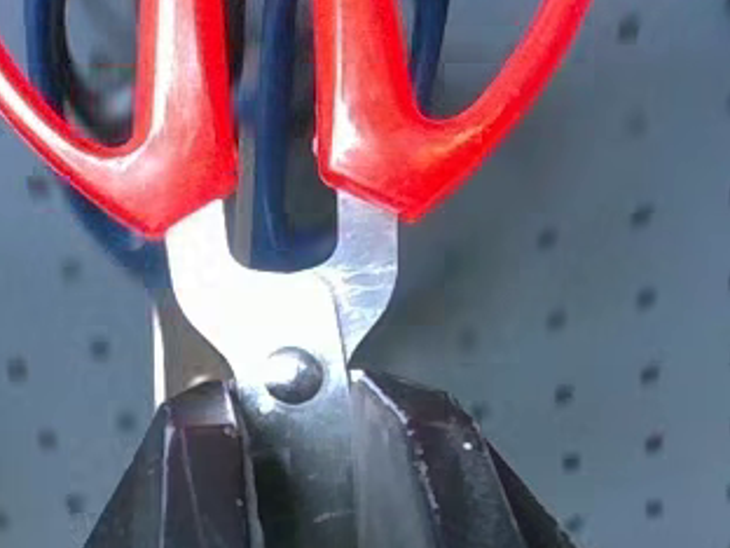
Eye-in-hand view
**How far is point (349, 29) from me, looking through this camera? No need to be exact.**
10 cm.

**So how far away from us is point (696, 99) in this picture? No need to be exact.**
25 cm.

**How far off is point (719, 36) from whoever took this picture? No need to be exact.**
24 cm.

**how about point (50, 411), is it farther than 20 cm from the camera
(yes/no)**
Yes.

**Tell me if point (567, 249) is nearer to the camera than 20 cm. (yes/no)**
No.

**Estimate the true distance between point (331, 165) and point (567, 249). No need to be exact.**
17 cm.

